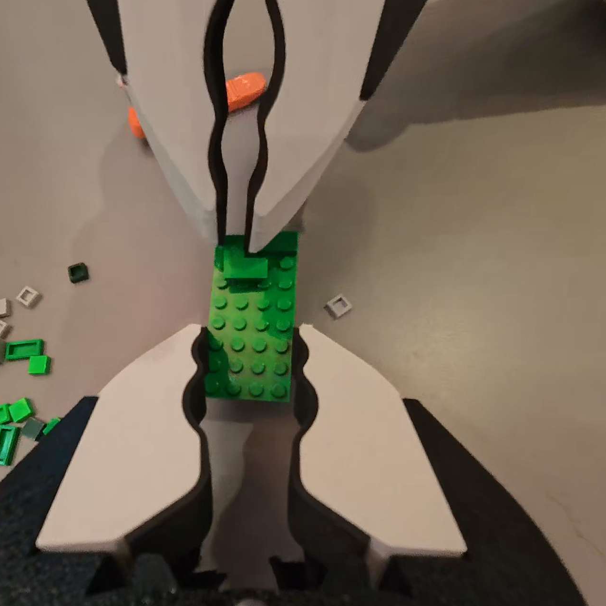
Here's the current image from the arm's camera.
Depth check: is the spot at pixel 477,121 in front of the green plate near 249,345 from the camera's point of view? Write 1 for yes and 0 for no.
0
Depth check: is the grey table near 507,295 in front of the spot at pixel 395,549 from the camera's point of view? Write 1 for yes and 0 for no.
0
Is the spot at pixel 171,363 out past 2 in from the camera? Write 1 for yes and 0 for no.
1
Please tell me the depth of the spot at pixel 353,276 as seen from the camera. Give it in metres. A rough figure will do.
0.18 m
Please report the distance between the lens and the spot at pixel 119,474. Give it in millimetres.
66 mm
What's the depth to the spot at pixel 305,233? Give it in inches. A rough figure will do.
7 in
